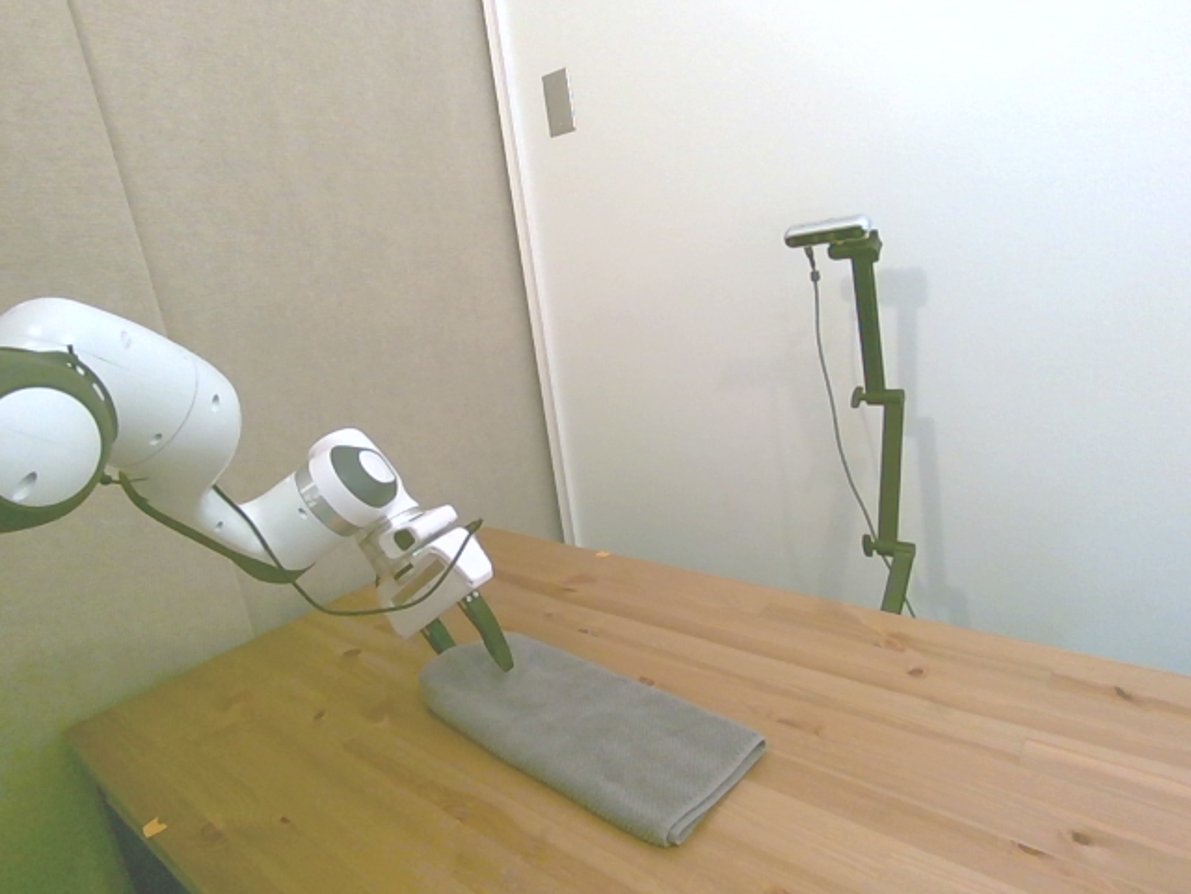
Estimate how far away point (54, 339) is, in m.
0.499
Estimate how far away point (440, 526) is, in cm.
85.0
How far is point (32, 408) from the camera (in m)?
0.417
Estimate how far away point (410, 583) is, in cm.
90.3
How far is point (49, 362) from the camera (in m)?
0.446
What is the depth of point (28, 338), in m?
0.496
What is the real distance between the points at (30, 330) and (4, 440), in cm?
13.4
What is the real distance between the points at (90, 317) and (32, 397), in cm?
12.8
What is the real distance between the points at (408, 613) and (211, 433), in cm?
39.7
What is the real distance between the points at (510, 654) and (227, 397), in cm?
43.2
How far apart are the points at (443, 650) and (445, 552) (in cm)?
16.3
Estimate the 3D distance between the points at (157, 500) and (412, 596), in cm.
33.7
